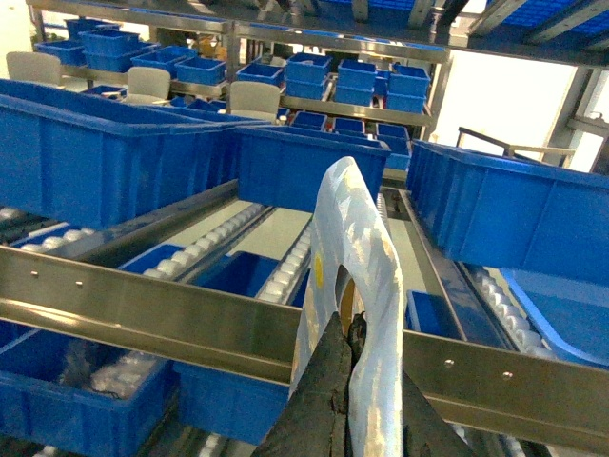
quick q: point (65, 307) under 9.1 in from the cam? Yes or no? No
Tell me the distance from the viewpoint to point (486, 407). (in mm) 396 mm
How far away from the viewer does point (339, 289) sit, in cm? 11.0 cm
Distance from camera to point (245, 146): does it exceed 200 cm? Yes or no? No
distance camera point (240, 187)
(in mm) 903 mm
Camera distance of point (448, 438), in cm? 6.3 cm
